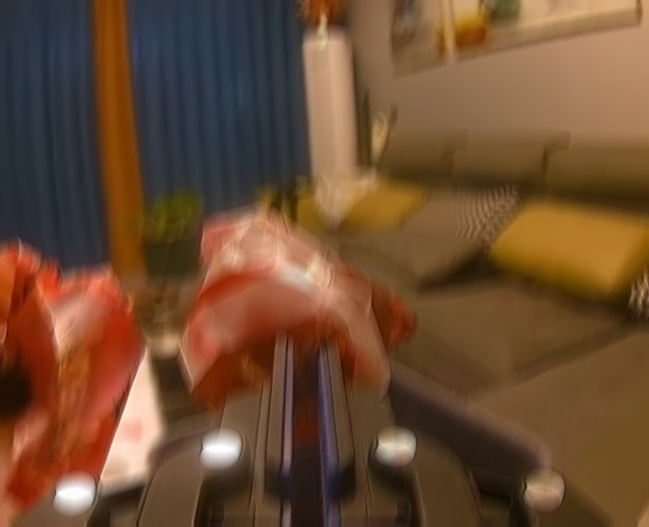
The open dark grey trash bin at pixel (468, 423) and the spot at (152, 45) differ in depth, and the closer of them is the open dark grey trash bin at pixel (468, 423).
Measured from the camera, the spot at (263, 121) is 10.8 ft away.
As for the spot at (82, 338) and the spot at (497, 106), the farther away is the spot at (497, 106).
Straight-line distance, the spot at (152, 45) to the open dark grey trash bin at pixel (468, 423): 10.7 ft.
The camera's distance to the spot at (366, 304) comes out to 0.5 ft.
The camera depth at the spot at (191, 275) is 4.5 ft.
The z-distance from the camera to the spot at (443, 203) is 7.0 ft.
